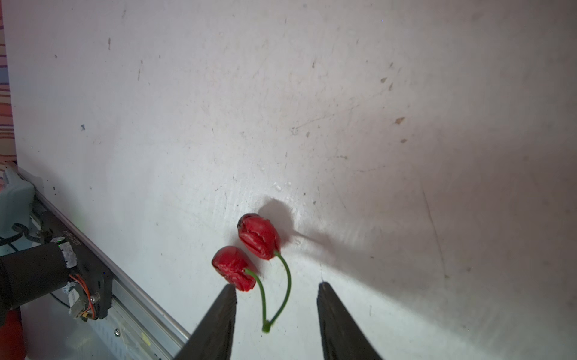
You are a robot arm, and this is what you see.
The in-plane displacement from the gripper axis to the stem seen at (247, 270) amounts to 18 mm left and 24 mm down.
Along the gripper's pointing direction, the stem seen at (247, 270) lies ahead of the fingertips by 33 mm.
